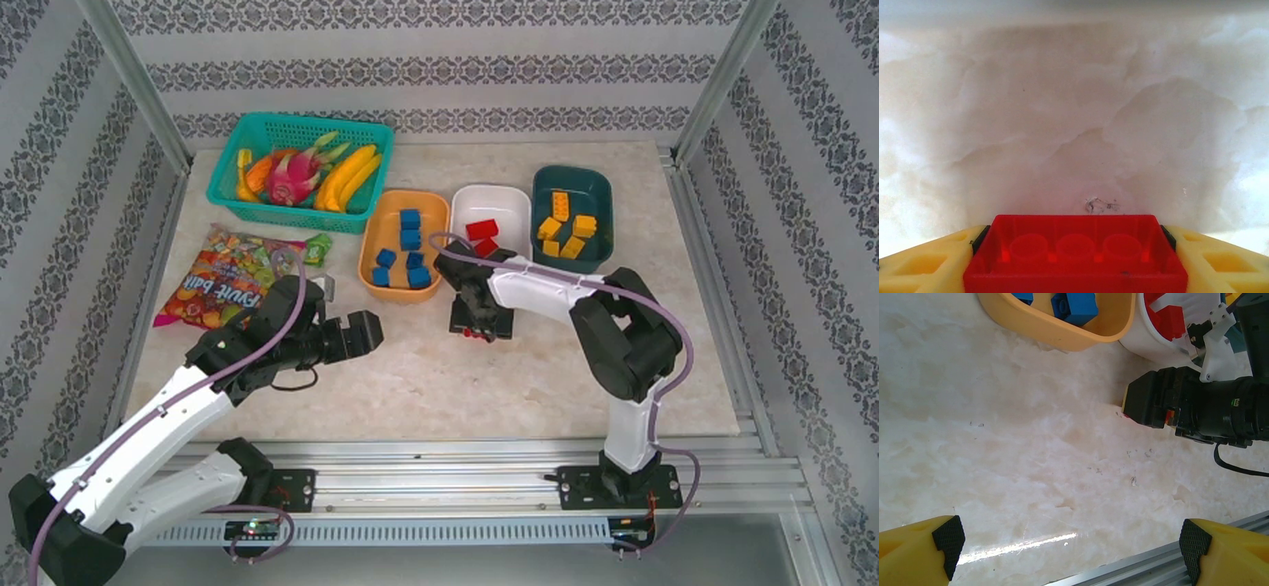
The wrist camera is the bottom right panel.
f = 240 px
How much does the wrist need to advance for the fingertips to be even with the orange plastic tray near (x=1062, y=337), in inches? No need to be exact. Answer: Roughly 8 inches.
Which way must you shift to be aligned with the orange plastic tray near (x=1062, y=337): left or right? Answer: For the orange plastic tray near (x=1062, y=337), it's left.
